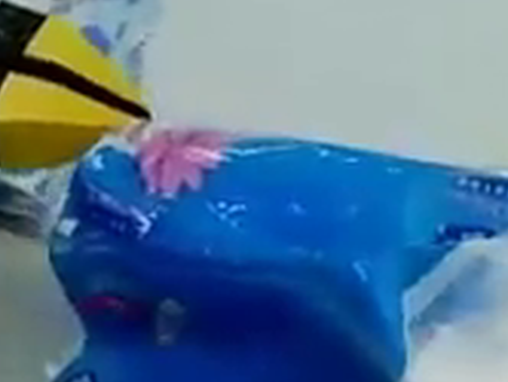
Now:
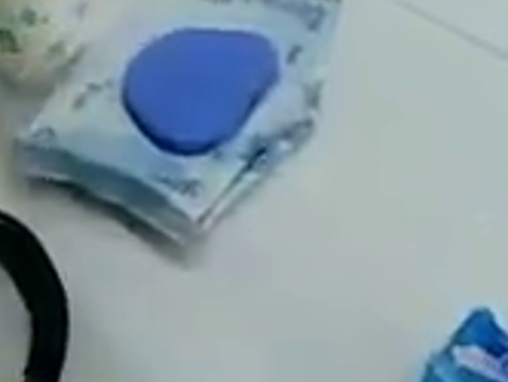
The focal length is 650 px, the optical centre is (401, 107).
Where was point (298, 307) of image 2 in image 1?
hidden
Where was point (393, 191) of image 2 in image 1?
[209, 106]
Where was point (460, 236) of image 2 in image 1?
[270, 121]
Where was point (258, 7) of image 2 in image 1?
[88, 5]
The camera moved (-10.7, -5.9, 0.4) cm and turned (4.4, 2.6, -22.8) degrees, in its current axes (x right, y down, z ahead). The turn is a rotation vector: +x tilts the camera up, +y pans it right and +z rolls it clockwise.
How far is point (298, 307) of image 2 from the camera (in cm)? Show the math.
Match in image 1: hidden, so can't triangulate
Depth by eye ≈ 25.3 cm
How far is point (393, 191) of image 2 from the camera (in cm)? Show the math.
Match in image 1: (209, 106)
Lens distortion: too large to triangulate
Depth by eye ≈ 32.1 cm
